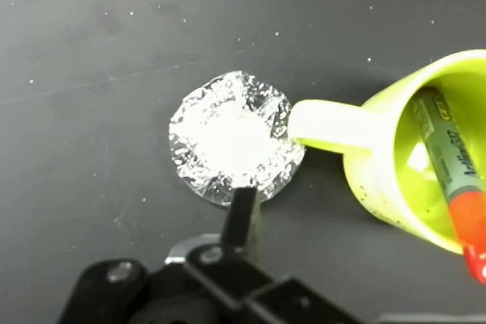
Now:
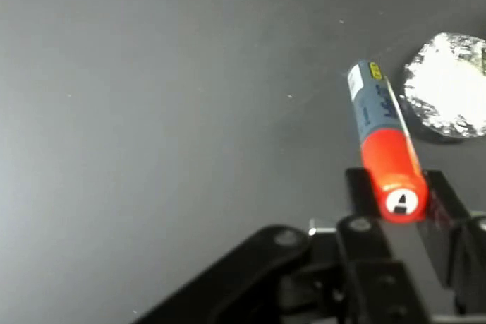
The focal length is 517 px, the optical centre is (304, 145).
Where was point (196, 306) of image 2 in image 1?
on the gripper
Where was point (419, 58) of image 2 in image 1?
[202, 91]
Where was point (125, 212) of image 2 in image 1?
out of view
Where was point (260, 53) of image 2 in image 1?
[13, 14]
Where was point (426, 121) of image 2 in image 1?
[181, 170]
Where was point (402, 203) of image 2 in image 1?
moved
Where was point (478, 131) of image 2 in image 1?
hidden
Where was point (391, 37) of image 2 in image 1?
[188, 53]
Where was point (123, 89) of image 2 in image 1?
out of view
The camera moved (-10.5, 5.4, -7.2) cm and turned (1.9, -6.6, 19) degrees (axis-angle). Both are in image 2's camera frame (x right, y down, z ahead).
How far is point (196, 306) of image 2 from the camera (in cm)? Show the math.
In image 1: it moves with the camera, so can't triangulate
Depth by eye ≈ 9.7 cm
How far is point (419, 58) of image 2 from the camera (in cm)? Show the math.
In image 1: (202, 91)
Lens distortion: small
Corrected for the turn = (202, 91) rotated by (-1.9, 6.6, -19) degrees = (253, 135)
Parallax in x = 253 - 419 = -166 px
Pixels from centre = 253 - 304 = -51 px
Depth = (focal length × move right - pixels from centre × move ahead) / parallax = (517 × (-10.5) - (-51) × (-7.2)) / (-166) = (-5428.5 - 367.2) / (-166) = -5795.7 / (-166) = 34.9 cm
